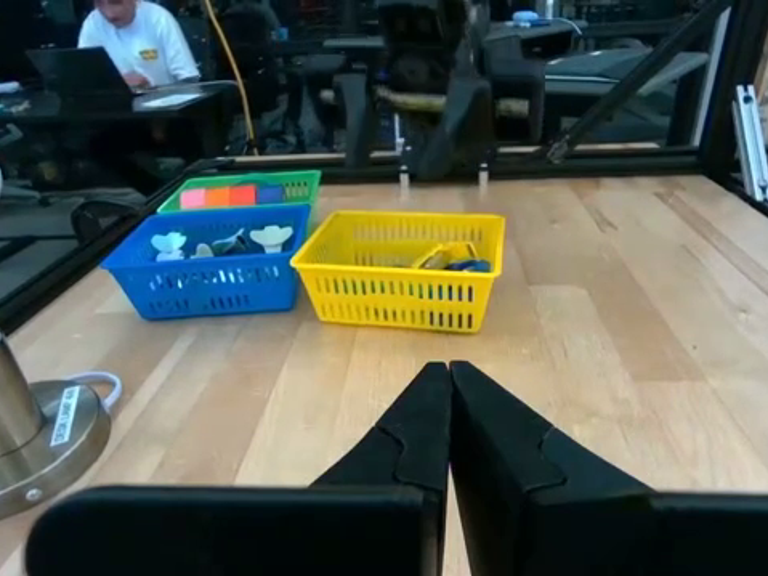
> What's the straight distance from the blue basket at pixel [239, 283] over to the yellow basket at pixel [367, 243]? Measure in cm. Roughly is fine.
It's about 13 cm.
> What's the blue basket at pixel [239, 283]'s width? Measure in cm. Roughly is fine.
Best guess: 14 cm.
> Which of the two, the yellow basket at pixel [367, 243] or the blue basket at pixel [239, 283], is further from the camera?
My answer is the yellow basket.
